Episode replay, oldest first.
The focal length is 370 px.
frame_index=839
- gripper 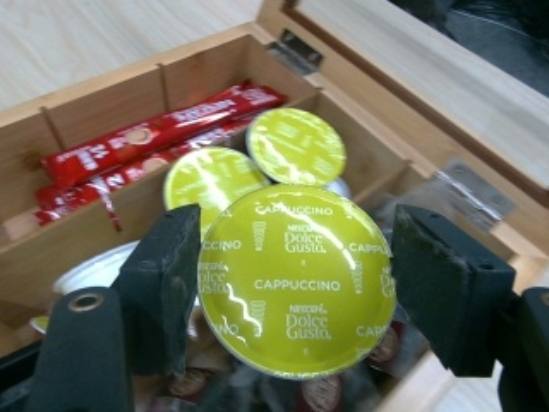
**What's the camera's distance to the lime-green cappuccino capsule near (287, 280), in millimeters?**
Close to 85 mm.

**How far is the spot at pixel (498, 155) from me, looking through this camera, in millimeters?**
The camera is 191 mm from the spot at pixel (498, 155).

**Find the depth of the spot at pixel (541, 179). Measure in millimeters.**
Estimated at 315 mm.

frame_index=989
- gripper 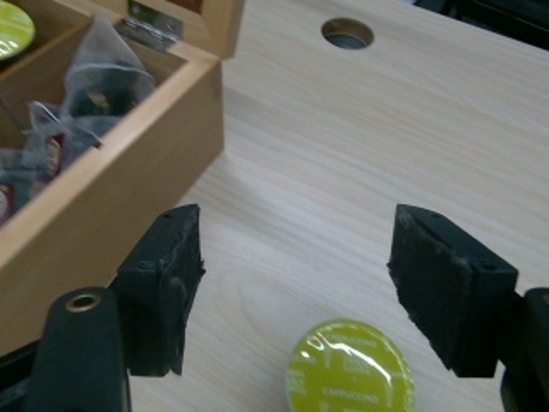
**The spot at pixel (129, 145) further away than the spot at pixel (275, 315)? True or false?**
false

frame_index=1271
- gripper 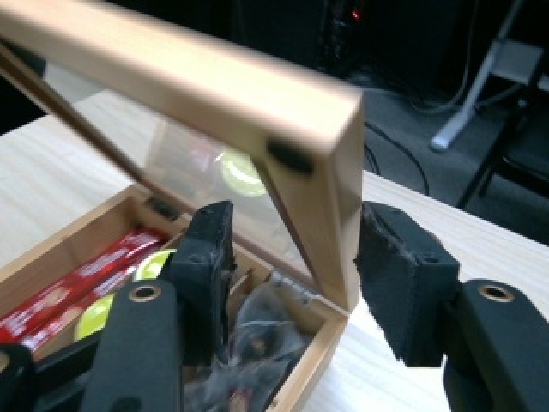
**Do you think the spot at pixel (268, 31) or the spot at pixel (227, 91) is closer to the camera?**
The closer one is the spot at pixel (227, 91).

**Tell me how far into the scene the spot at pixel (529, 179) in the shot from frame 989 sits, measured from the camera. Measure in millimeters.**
Roughly 272 mm.

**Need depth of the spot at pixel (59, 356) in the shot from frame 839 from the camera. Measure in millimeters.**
I'd estimate 50 mm.

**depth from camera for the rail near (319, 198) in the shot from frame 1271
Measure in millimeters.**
83 mm.

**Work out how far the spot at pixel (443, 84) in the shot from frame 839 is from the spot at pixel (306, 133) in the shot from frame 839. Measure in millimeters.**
Around 236 mm.

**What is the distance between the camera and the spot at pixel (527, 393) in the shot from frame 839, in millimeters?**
Close to 61 mm.

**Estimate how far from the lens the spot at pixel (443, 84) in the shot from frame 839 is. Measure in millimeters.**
Close to 370 mm.

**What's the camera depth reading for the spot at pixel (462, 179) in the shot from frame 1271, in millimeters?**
1558 mm, roughly.

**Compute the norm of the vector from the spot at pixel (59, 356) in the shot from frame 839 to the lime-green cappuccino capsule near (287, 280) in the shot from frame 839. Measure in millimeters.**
~48 mm

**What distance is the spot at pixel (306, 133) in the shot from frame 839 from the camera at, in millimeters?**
The camera is 205 mm from the spot at pixel (306, 133) in the shot from frame 839.

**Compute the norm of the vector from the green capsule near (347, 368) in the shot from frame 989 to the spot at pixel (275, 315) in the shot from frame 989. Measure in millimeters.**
Around 55 mm.

